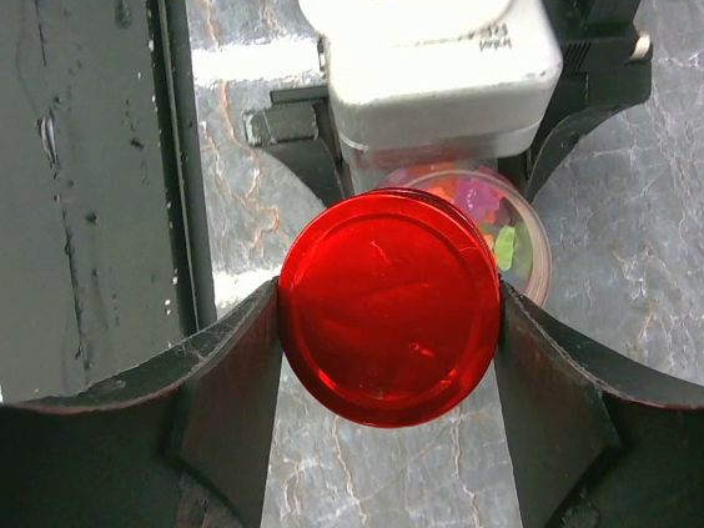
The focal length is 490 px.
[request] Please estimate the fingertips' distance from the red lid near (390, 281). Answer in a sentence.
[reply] From the end effector fingertips to the red lid near (390, 281) it is 0.8 in.
